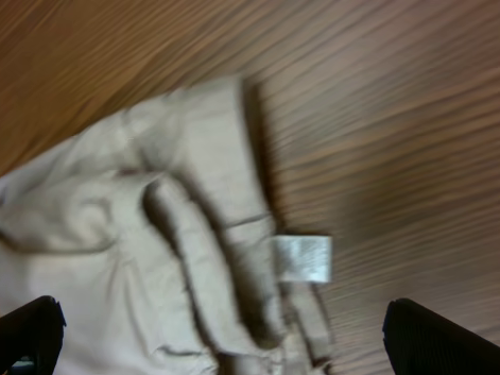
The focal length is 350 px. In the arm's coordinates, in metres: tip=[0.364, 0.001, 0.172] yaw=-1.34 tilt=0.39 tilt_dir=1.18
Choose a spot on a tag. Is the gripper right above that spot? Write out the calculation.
Tag: pixel (305, 251)
Where the gripper would land: (299, 190)
Gap right in the image ≈ 0.007 m
Gap up in the image ≈ -0.048 m
Image right, in the arm's axes = (cos(yaw), sin(yaw)) = (cos(-1.34), sin(-1.34)) = (0.229, -0.973)
Image up, in the arm's axes = (-sin(yaw), cos(yaw)) = (0.973, 0.229)
Move = gap right × image right + gap up × image up = 0.007 × (0.229, -0.973) + (-0.048) × (0.973, 0.229) = (-0.045, -0.018) m
New position = tip + move = (0.364, 0.001) + (-0.045, -0.018) = (0.319, -0.017) m
Length of the move = √((-0.045)² + (-0.018)²) = 0.048 m
Lined up (within 0.02 m)? 0.048 ≥ 0.02, so no
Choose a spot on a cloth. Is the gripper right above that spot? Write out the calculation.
Cloth: pixel (123, 227)
Where the gripper would land: (299, 190)
Gap right in the image ≈ -0.107 m
Gap up in the image ≈ -0.020 m
Image right, in the arm's axes = (cos(yaw), sin(yaw)) = (cos(-1.34), sin(-1.34)) = (0.229, -0.973)
Image up, in the arm's axes = (-sin(yaw), cos(yaw)) = (0.973, 0.229)
Move = gap right × image right + gap up × image up = -0.107 × (0.229, -0.973) + (-0.020) × (0.973, 0.229) = (-0.044, 0.100) m
New position = tip + move = (0.364, 0.001) + (-0.044, 0.100) = (0.320, 0.101) m
Length of the move = √((-0.044)² + 0.100²) = 0.109 m
Lined up (within 0.02 m)? 0.109 ≥ 0.02, so no
